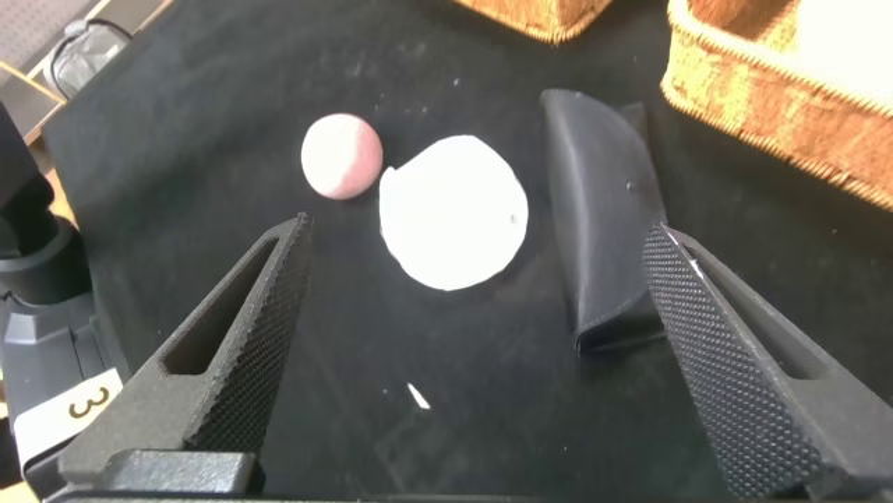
If a tool must reach the white tag seen at <57, 419> from the side facing the pink bun, is that right or left, from the camera's view?
(A) right (B) left
(A)

Explaining to a person looking back at the camera: is the pink bun on their left or right relative to the white tag seen at <57, 419>?
(A) right (B) left
(B)

